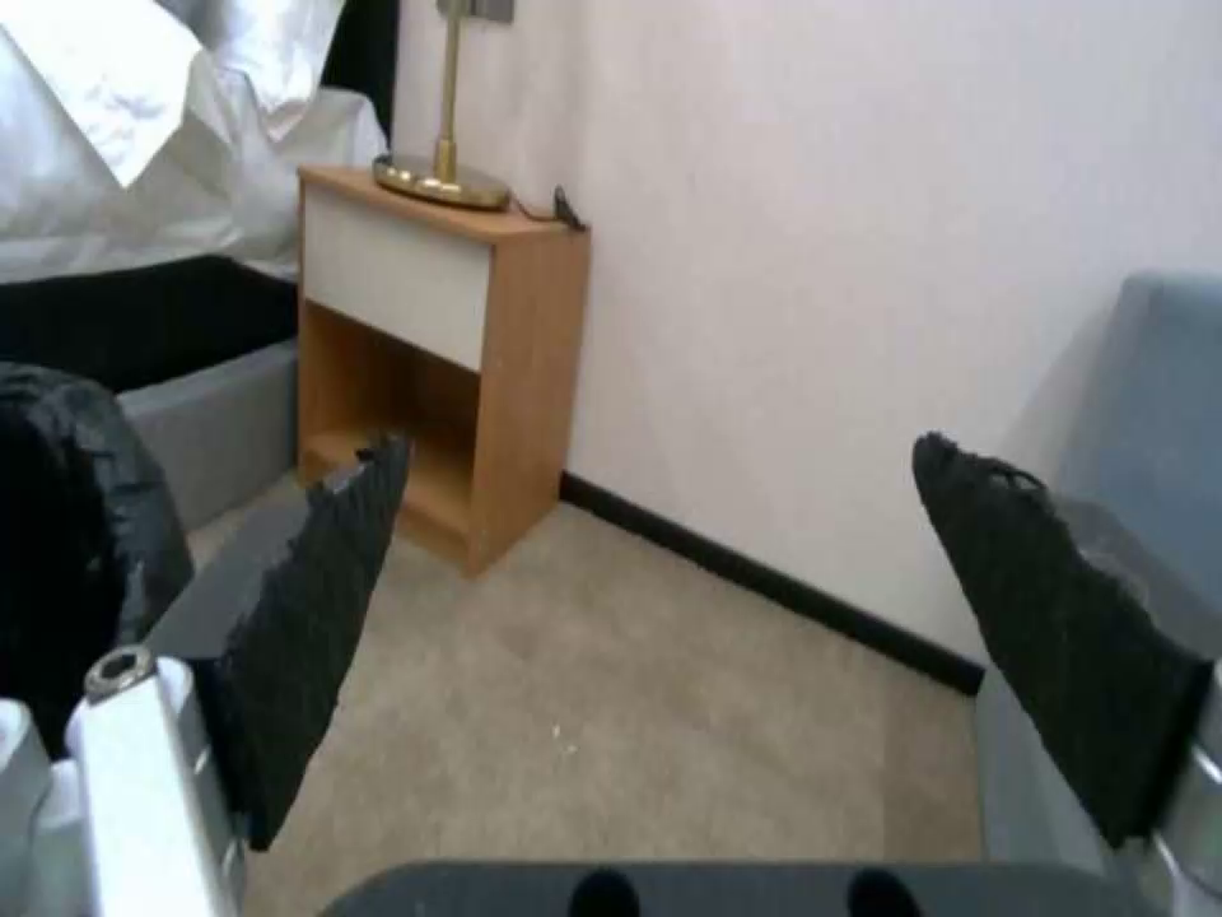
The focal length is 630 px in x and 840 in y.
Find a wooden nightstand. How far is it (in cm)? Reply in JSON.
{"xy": [443, 313], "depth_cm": 96.2}
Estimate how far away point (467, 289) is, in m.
0.94
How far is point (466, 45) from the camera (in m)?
1.25
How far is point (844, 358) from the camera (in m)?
1.06
